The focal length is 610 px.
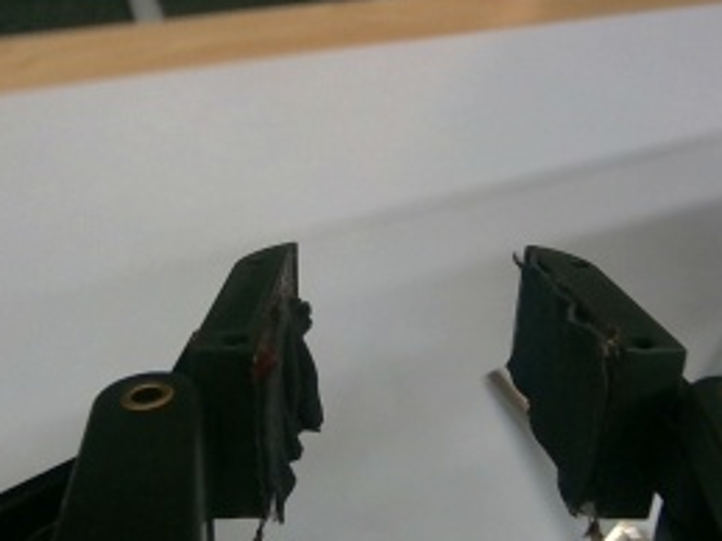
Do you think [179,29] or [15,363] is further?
[179,29]

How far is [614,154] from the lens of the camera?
310mm

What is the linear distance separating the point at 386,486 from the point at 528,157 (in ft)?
0.60

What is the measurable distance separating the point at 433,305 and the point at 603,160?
13.9cm

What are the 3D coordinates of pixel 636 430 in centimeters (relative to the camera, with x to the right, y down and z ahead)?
(3.5, 2.0, 7.6)

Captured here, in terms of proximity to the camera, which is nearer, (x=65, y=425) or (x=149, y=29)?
(x=65, y=425)

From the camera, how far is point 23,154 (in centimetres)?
25.9

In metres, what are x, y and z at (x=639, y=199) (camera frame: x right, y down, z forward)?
(0.133, -0.034, 0.289)

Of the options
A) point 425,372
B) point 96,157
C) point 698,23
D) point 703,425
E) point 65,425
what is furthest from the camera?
point 698,23

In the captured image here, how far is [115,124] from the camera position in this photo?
280 millimetres

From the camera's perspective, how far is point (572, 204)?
0.921 ft

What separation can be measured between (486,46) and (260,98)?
0.15 m

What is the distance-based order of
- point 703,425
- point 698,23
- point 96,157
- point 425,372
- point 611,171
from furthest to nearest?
point 698,23 > point 611,171 > point 96,157 > point 425,372 > point 703,425

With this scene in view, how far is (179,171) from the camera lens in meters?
0.26

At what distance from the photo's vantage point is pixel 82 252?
9.00 inches

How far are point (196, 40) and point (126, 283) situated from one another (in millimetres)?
203

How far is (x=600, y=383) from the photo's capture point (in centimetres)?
7.6

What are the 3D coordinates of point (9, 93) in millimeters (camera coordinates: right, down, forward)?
(-182, -92, 311)

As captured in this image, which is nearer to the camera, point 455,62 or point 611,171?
point 611,171

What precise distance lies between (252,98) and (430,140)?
0.09 m

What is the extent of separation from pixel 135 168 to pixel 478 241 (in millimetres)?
151

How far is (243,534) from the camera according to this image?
17.0 cm

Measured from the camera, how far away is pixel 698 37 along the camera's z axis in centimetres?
40.9
